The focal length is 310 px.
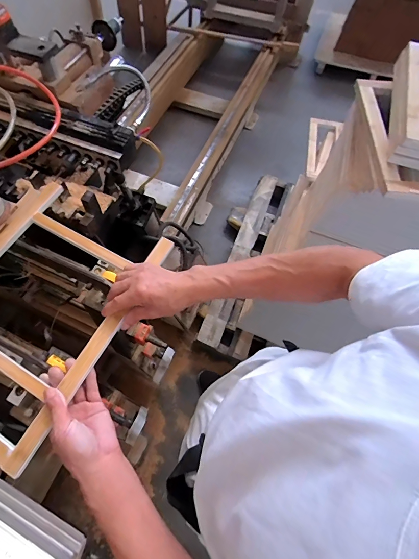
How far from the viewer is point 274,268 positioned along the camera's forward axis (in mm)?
458

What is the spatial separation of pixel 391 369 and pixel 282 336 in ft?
4.109

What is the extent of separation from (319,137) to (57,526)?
1223 millimetres

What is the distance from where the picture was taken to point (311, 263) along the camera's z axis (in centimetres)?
44.9

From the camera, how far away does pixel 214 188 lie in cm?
199.4

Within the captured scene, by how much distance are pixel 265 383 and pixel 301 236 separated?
467mm

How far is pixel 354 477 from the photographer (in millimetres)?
211

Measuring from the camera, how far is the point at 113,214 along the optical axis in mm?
695

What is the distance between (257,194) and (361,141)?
1391 mm

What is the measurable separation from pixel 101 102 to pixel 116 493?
2.907 ft

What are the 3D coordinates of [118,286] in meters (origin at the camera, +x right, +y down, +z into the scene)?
(-0.140, 0.008, 0.461)

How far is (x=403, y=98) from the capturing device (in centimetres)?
52.7

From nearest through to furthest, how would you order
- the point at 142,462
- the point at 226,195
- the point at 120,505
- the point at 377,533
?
the point at 377,533
the point at 120,505
the point at 142,462
the point at 226,195

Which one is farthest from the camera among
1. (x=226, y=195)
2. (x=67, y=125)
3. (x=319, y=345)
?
(x=226, y=195)

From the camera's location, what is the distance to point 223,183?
213.5cm

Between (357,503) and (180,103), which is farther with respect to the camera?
(180,103)

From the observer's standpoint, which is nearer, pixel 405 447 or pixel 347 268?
pixel 405 447

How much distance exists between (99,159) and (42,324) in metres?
1.061

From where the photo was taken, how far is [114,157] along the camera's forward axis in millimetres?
659

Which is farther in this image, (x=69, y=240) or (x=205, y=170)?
(x=205, y=170)

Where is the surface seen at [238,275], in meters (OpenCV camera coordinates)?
(0.038, -0.009, 0.460)

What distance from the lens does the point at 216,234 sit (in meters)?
1.872

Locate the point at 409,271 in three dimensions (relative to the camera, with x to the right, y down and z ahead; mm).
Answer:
(205, -11, 354)
